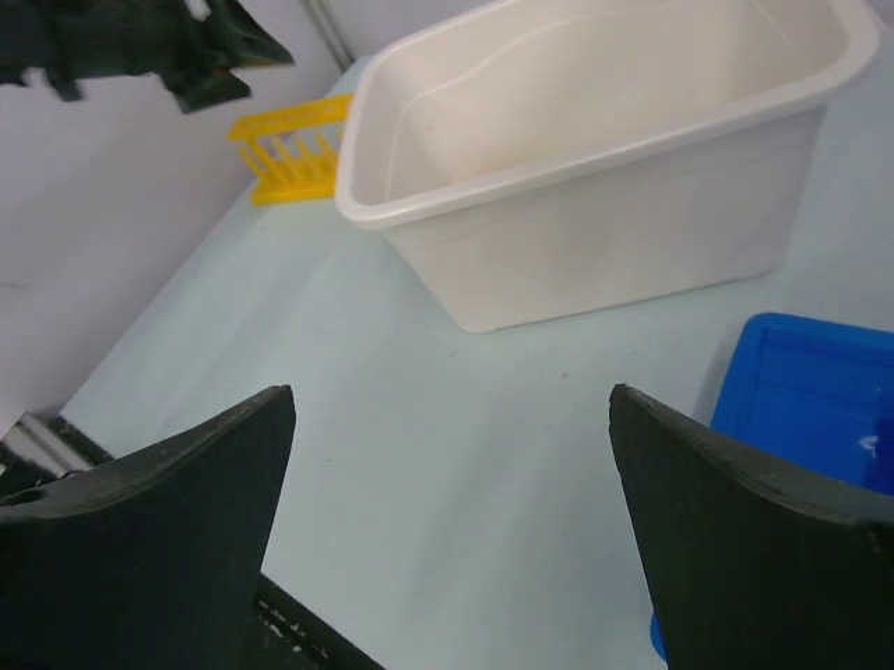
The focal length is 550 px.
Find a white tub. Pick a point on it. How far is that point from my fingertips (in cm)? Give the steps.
Where the fingertips would meet: at (448, 400), depth ≈ 14.9 cm
White tub: at (560, 157), depth ≈ 31.7 cm
Forward = object depth - fingertip depth = 31.7 - 14.9 = 16.8 cm
Right of the fingertips ≈ 6.4 cm
Down from the fingertips ≈ -12.3 cm
Distance = √(forward² + right² + down²) = √(16.8² + 6.4² + (-12.3)²) = 21.8 cm
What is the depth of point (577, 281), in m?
0.421
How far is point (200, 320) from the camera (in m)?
0.666
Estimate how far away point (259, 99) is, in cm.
83.7
